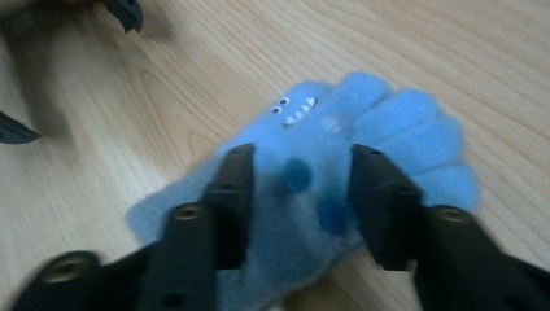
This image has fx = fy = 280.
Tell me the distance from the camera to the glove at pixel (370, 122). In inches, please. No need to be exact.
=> 4
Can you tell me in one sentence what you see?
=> I see a soft blue glove with a small monster face on it lying on a pale wood-grain surface, with my black gripper fingers in front of it.
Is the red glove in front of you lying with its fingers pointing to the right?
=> The fingers do point right, but it's blue.
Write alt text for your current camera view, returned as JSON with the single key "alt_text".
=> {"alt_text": "A fuzzy blue glove with a toothy cartoon face lies on a light wood-grain surface, seen between black gripper fingers."}
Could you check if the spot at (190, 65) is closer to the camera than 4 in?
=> No
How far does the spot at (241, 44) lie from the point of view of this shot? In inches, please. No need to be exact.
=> 7
